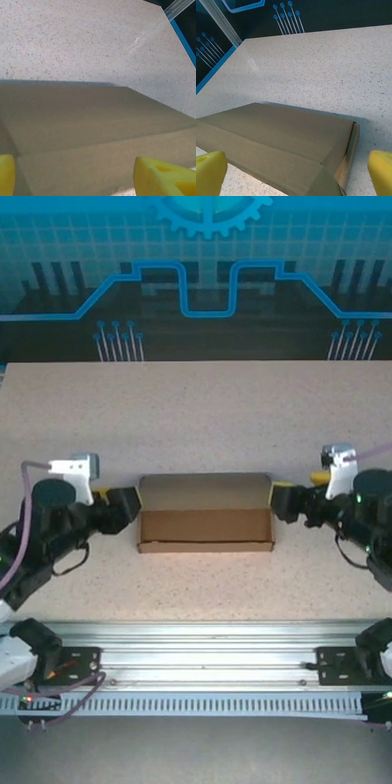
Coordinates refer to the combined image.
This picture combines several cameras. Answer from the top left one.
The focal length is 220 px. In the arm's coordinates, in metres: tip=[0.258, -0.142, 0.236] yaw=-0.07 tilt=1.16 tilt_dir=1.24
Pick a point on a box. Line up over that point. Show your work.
Box: pixel (81, 132)
Where the gripper would land: (28, 188)
Gap right in the picture ≈ 0.058 m
Gap up in the picture ≈ 0.060 m
Picture right, in the arm's axes = (cos(yaw), sin(yaw)) = (cos(-0.07), sin(-0.07)) = (0.998, -0.070)
Picture up, in the arm's axes = (-sin(yaw), cos(yaw)) = (0.070, 0.998)
Move = gap right × picture right + gap up × picture up = 0.058 × (0.998, -0.070) + 0.060 × (0.070, 0.998) = (0.062, 0.056) m
New position = tip + move = (0.258, -0.142) + (0.062, 0.056) = (0.320, -0.086) m
Length of the move = √(0.062² + 0.056²) = 0.084 m
Lined up to begin with (within 0.02 m)? 0.084 ≥ 0.02, so no
